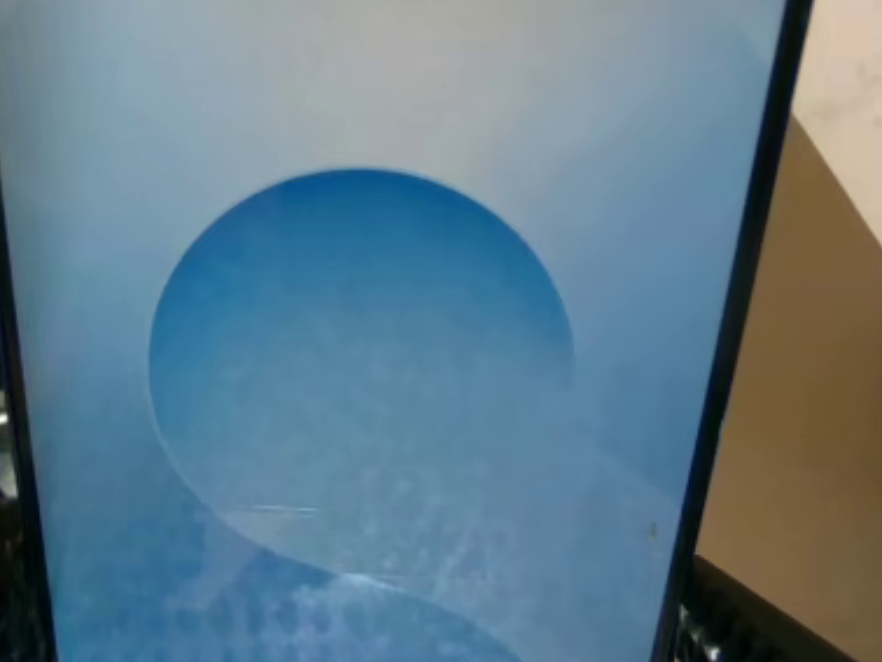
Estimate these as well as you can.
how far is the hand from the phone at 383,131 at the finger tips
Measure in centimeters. 5.8 cm
